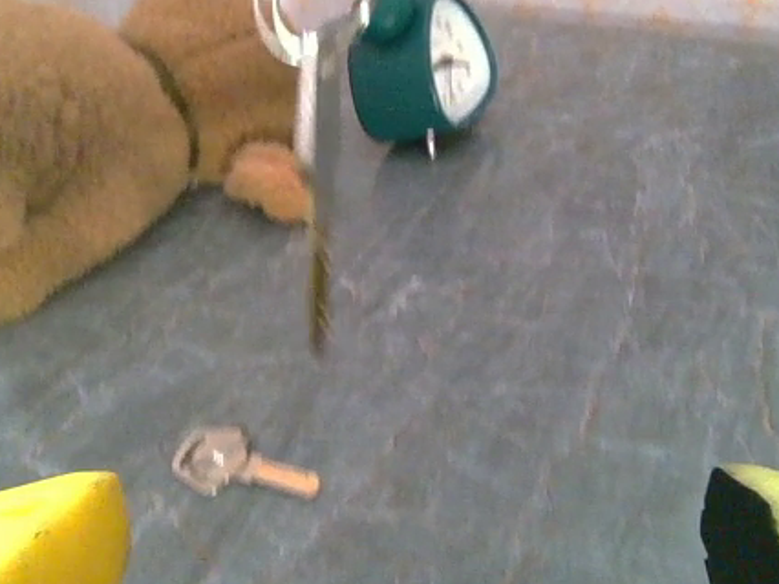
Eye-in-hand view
- If the image were spun half a turn in its own plane, would the green alarm clock near (421, 63) lie to the right or left of the key near (214, 458)?
- left
- Reading the image from left to right, which do you come to first, the key near (214, 458) or the green alarm clock near (421, 63)?
- the key
